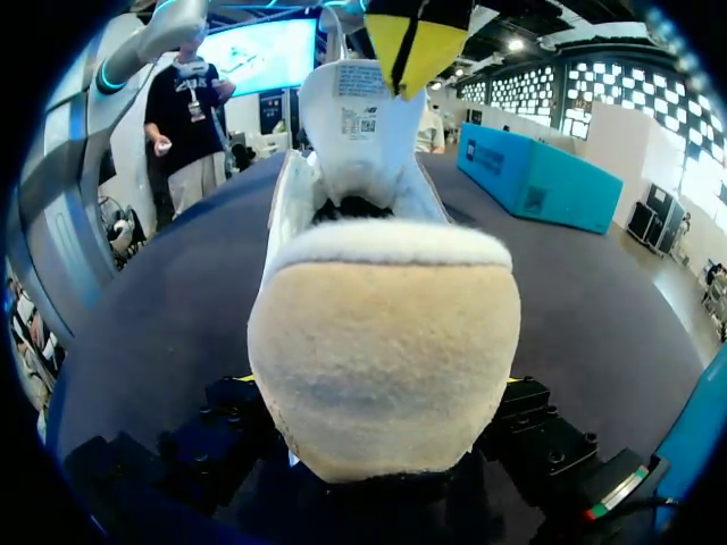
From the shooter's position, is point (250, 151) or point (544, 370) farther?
point (250, 151)

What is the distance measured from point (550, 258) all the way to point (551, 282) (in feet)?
0.200

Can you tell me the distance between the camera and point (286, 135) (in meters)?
3.545

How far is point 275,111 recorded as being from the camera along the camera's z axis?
3638 mm

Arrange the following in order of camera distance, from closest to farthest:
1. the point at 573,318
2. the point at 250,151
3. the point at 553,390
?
1. the point at 553,390
2. the point at 573,318
3. the point at 250,151

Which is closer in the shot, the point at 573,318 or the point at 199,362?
the point at 199,362

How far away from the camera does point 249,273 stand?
21.5 centimetres

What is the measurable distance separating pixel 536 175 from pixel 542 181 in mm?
17

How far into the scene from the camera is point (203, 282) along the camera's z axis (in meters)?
0.201

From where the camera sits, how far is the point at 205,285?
7.77 inches

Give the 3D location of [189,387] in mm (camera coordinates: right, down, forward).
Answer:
(-133, 76, 115)

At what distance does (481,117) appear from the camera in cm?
474.7

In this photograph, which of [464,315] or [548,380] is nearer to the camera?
[464,315]

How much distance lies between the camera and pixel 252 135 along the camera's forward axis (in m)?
3.336

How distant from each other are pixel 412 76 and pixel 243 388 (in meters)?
0.130

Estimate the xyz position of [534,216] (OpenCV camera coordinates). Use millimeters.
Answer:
(278, -113, 353)

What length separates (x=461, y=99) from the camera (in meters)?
4.858

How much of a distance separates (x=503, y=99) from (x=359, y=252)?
7.348m

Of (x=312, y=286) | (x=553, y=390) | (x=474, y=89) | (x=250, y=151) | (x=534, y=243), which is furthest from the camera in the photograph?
(x=474, y=89)

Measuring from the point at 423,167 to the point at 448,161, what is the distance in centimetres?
16.8

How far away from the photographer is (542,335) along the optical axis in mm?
164

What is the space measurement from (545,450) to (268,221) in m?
0.357

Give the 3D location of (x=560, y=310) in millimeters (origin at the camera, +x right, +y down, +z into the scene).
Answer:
(180, 31, 186)
